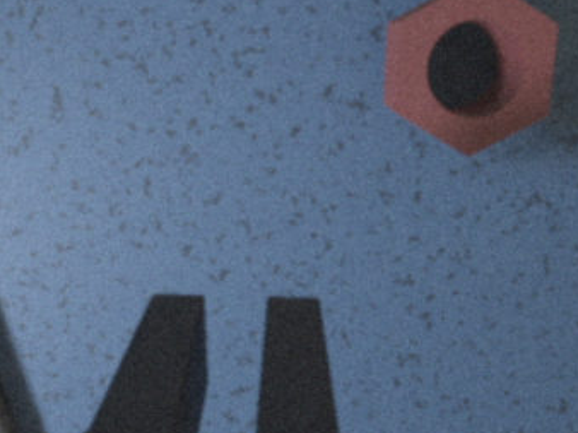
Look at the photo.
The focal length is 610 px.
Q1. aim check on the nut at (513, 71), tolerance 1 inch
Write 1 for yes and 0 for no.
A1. 0

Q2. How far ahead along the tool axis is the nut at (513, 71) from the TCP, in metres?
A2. Estimated 0.063 metres.

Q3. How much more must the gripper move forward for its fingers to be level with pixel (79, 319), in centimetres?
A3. 5.8 centimetres.

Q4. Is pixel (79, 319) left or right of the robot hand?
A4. Pretty sure it's left.

